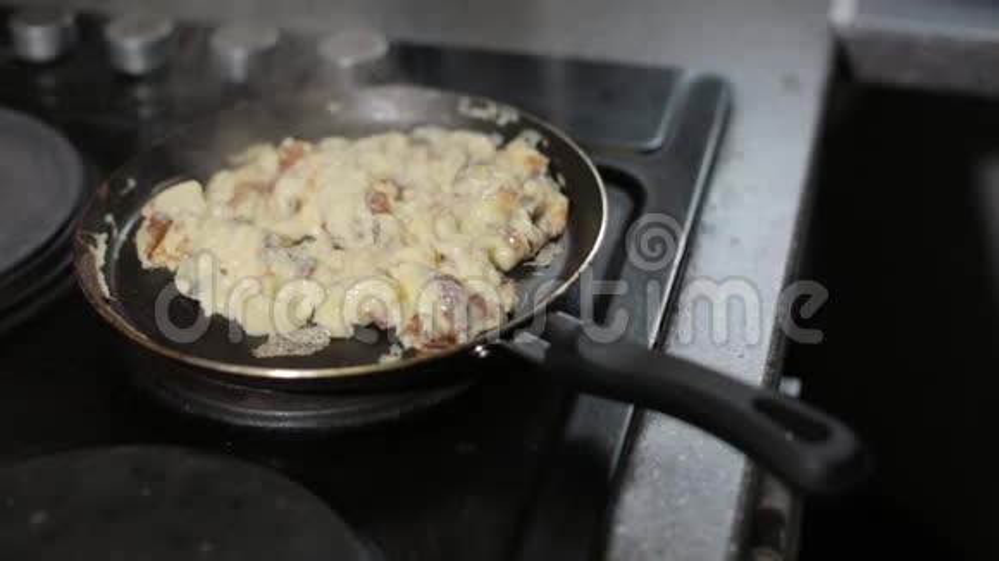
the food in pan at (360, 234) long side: 21.5 cm
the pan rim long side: 23.7 cm
